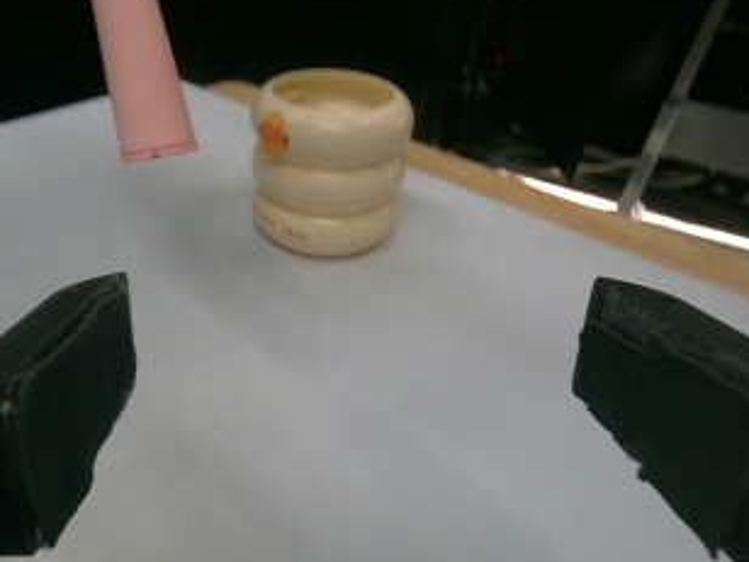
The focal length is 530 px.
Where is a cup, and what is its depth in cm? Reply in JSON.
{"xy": [331, 166], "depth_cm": 30.9}
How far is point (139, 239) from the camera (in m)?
0.364
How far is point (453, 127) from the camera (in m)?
1.774
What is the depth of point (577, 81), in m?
1.677
